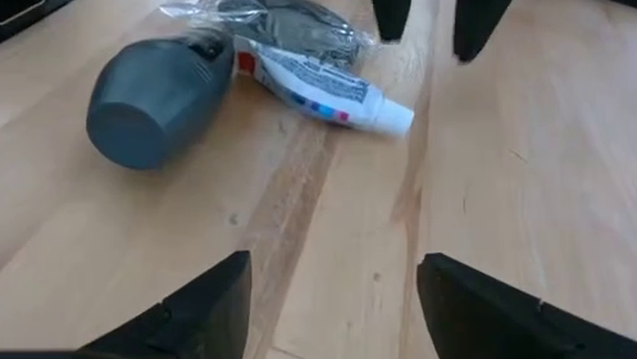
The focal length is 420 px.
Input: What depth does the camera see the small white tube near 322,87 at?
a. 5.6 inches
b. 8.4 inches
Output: b.
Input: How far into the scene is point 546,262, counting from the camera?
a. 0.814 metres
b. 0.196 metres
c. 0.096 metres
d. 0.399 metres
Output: b.
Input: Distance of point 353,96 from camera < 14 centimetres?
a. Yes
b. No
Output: b.
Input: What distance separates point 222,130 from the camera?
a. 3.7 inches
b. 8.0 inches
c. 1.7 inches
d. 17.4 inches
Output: b.
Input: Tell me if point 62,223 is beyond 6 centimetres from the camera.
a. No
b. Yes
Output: b.
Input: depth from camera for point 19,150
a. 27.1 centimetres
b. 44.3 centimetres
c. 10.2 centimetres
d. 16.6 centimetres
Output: d.
